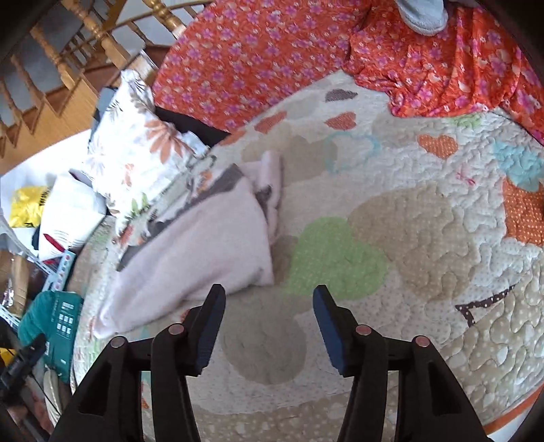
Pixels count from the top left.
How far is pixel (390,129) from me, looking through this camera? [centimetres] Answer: Pixel (390,129) sits about 23.7 cm away.
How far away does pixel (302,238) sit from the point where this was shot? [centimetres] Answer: Its depth is about 21.5 cm.
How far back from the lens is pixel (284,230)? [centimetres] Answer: It's about 23.5 cm away.
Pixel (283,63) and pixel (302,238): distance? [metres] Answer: approx 0.515 m
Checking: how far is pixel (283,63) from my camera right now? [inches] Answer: The camera is 16.8 in from pixel (283,63).
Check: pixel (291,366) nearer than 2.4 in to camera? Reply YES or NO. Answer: NO
